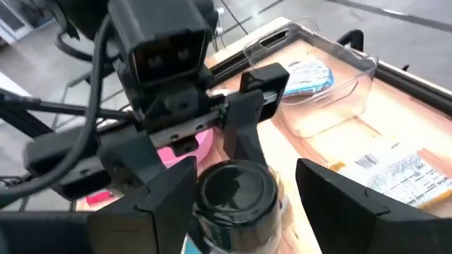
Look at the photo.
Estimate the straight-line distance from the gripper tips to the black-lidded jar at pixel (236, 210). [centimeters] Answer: 2 cm
